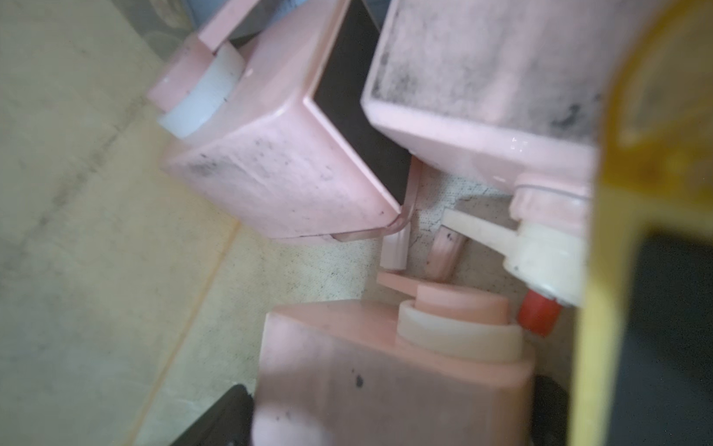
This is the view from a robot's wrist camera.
Question: What distance separates the point at (x=257, y=128) from the camera? (in meters)
Answer: 0.076

Question: Calculate the distance from the point at (x=424, y=36) to the point at (x=568, y=409). (in meters)
Answer: 0.090

Question: Depth estimate for the point at (x=334, y=154), please. (in meters)
Answer: 0.078

Question: Report the depth value at the point at (x=568, y=409). (in meters)
Answer: 0.072

Question: Let me know the depth of the point at (x=333, y=21). (in meters)
Answer: 0.078

Question: dist the point at (x=333, y=21) to the point at (x=257, y=128)? (in meters)
Answer: 0.033

Question: For this image, is the point at (x=407, y=140) less than 0.17 m away from the camera?
Answer: Yes

